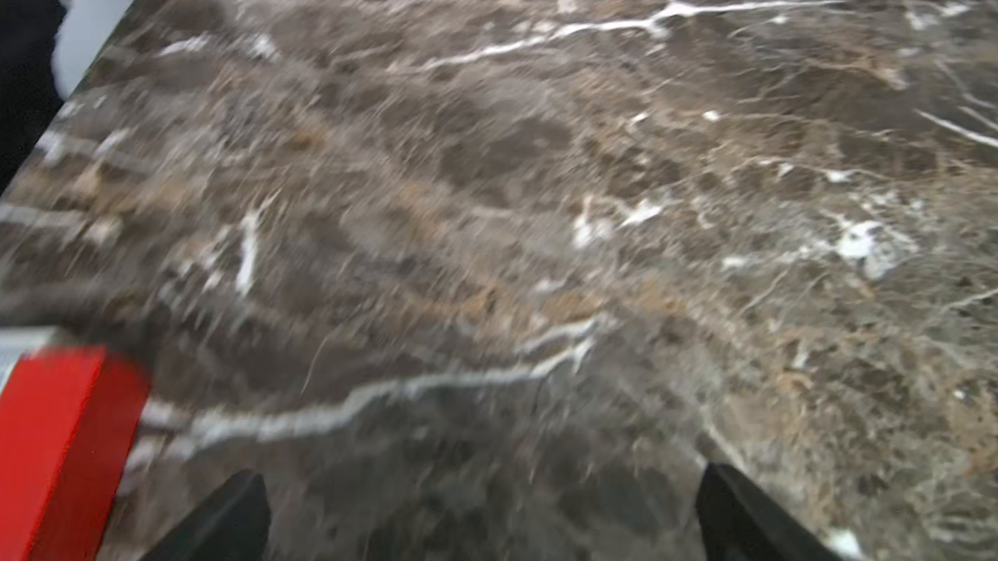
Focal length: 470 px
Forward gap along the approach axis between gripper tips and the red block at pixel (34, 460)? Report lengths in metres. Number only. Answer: 0.032
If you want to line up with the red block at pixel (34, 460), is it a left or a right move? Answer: left
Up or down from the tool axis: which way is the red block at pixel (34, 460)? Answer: down
